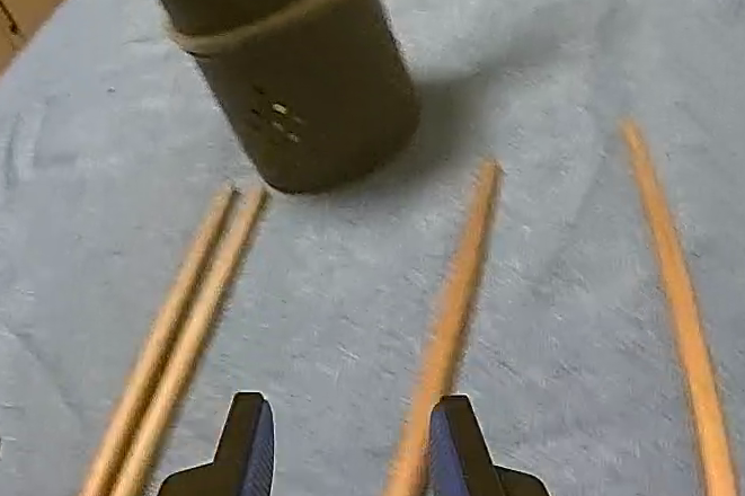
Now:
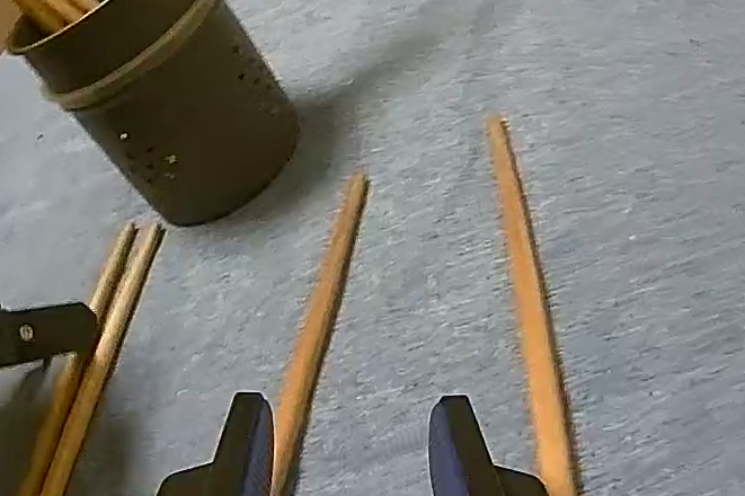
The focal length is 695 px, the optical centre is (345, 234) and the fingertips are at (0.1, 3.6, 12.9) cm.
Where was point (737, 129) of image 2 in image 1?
out of view
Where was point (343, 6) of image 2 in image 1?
out of view
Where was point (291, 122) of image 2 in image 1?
[412, 102]
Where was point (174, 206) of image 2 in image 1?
[288, 171]
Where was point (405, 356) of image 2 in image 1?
[553, 341]
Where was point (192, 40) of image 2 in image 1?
[341, 2]
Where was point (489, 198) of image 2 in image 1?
[629, 198]
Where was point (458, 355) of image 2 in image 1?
[607, 343]
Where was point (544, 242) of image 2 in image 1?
[689, 245]
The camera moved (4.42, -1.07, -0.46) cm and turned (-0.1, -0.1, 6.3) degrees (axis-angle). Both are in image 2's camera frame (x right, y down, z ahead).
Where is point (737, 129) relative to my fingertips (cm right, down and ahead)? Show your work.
Same point in image 1: out of view, so can't triangulate
Depth ≈ 18.5 cm
Right of the camera ≈ 11.9 cm
Down from the camera ≈ -3.2 cm
From the fingertips = (right, down, depth) − fingertips = (11.9, -3.2, 18.5) − (0.1, 3.6, 12.9) = (11.8, -6.8, 5.6) cm
Between the fingers? no
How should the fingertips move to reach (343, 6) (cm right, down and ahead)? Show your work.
Same point in image 1: out of view, so can't triangulate
Depth ≈ 34.6 cm
Right of the camera ≈ -0.1 cm
Down from the camera ≈ -11.8 cm
From the fingertips = (right, down, depth) − fingertips = (-0.1, -11.8, 34.6) − (0.1, 3.6, 12.9) = (-0.2, -15.4, 21.7) cm
Between the fingers? no
